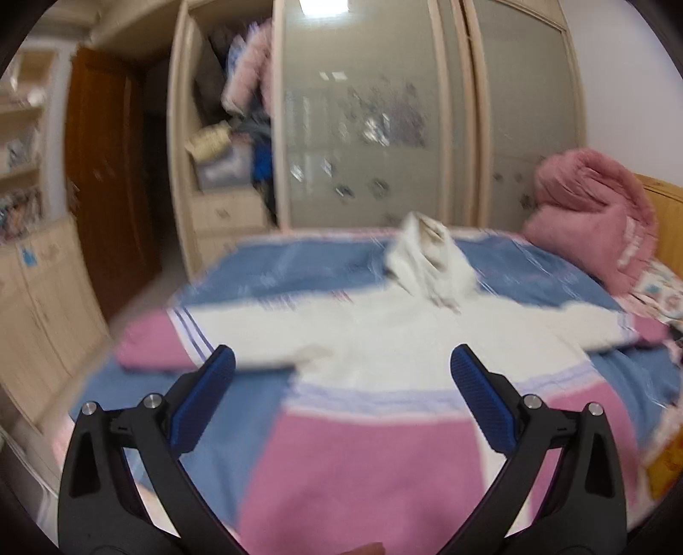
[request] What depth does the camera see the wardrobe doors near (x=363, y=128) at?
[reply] The wardrobe doors near (x=363, y=128) are at a depth of 106.4 centimetres.
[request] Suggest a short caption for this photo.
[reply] Garment laid out on a bed
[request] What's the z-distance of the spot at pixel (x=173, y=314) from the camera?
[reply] From the lens, the spot at pixel (x=173, y=314) is about 46.4 centimetres away.
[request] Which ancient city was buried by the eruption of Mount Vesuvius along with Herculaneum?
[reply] Pompeii
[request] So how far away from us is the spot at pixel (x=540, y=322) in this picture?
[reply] The depth of the spot at pixel (x=540, y=322) is 42.9 centimetres.
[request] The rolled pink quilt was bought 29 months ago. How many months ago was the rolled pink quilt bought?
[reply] The rolled pink quilt was bought 29 months ago.
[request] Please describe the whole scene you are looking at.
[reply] I'm looking at a bedroom where a white and pink long-sleeved garment is spread out on a bed with a blue cover. Behind the bed is a large wardrobe with frosted panels, partly open to show clothes inside, and a rolled pink quilt sits on the right. A brown door and light wooden cabinets are on the left, and two dark gripper fingers with blue pads reach in from the bottom.
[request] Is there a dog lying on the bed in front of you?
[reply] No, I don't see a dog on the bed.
